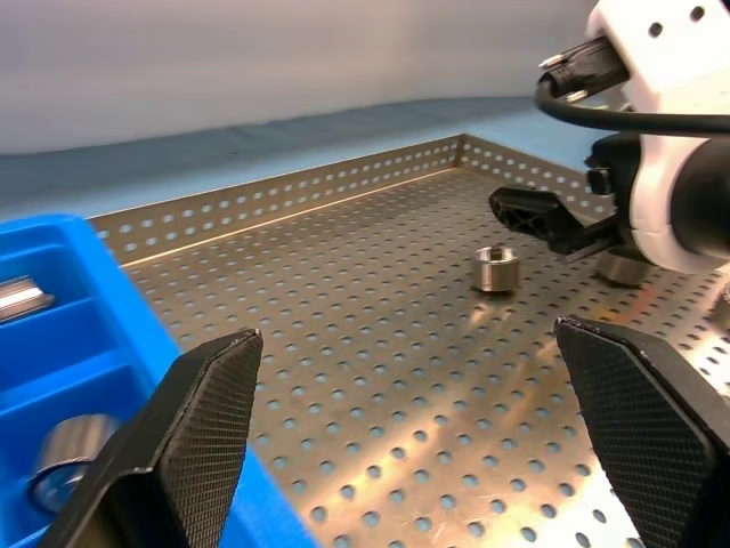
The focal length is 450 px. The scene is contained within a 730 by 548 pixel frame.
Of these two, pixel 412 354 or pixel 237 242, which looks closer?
pixel 412 354

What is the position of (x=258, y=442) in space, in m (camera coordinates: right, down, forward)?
(-0.052, 0.081, 0.219)

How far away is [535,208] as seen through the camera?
10.21 inches

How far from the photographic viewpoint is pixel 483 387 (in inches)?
10.12

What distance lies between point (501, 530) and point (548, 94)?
0.191 meters

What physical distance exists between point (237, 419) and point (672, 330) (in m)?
0.321

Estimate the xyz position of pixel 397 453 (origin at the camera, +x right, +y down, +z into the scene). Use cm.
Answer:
(1.6, 8.6, 22.0)

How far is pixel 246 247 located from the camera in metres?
0.365

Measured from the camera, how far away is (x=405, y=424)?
0.762ft

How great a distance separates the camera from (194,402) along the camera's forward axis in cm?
7.0

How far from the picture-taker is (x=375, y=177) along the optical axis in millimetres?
475

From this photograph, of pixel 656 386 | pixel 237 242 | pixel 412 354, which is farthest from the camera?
pixel 237 242

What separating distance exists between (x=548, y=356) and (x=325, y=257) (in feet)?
0.585

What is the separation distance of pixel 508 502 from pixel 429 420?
0.173 ft

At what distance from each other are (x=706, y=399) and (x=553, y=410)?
19.9 centimetres

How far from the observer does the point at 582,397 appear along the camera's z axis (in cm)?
9.4

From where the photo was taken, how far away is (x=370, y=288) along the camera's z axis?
12.94 inches

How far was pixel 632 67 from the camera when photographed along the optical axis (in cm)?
19.1

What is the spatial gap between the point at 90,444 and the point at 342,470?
0.109m

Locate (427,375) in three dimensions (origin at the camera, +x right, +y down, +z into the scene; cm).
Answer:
(3.6, 5.7, 26.1)

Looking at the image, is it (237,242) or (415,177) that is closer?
(237,242)

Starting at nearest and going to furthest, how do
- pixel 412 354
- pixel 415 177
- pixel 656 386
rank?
pixel 656 386
pixel 412 354
pixel 415 177

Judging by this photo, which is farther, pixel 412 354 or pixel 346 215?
pixel 346 215
